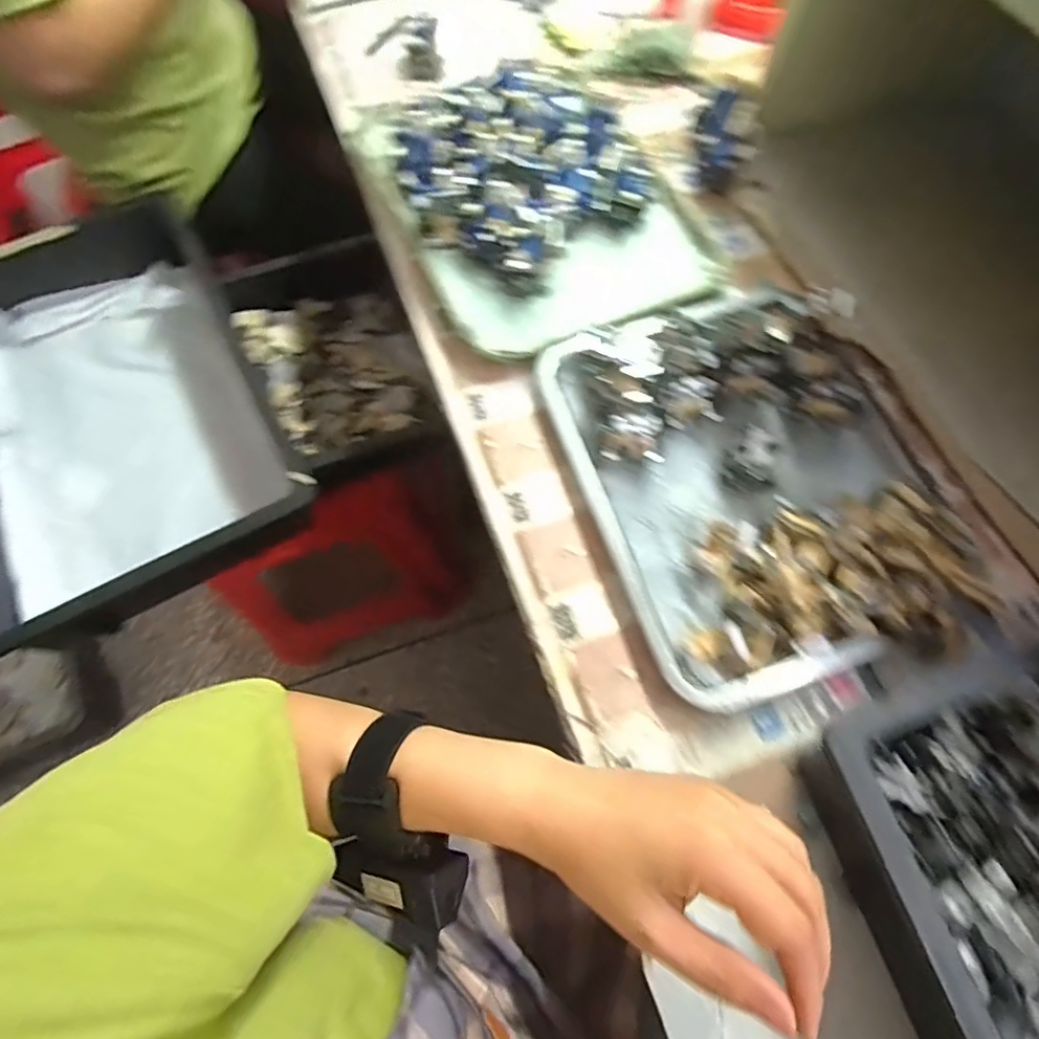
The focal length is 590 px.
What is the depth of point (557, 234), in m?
0.517
